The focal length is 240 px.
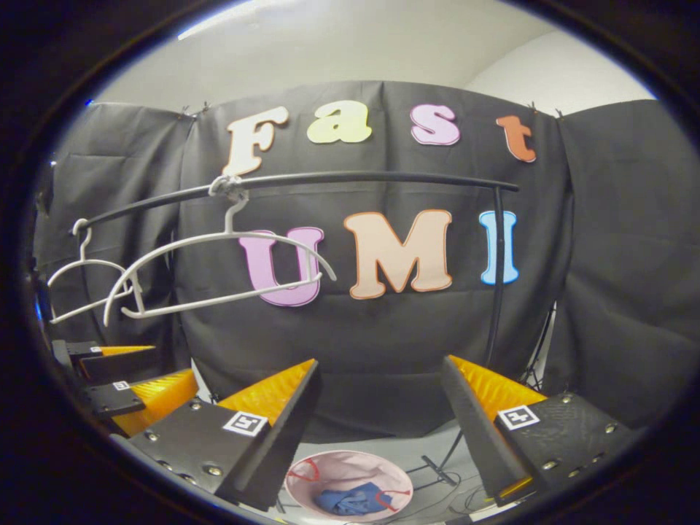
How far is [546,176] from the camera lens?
2.061ft

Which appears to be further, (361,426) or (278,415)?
(361,426)

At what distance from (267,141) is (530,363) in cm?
164.7

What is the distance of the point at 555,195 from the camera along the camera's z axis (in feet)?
2.031

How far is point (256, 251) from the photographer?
0.776 m

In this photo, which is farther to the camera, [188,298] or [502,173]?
[188,298]

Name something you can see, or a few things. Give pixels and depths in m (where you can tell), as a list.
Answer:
- white hanger (229,235)
- blue garment (354,502)
- round pink hamper (347,466)
- black rail (362,176): 0.323 m

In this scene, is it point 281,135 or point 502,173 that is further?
point 281,135

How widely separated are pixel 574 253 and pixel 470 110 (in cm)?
80.5

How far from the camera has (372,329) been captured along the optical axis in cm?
77.0

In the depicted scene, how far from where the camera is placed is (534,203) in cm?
66.2

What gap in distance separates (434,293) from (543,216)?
1.836ft

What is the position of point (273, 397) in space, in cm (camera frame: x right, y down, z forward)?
(-4.2, 7.7, 9.7)

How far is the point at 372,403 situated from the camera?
78.7 centimetres

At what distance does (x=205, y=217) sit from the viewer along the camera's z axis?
0.783 metres

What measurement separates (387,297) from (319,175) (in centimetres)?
55.5

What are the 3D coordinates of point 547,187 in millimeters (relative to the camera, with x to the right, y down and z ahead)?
(770, -350, 632)

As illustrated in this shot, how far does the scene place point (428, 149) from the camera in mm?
712
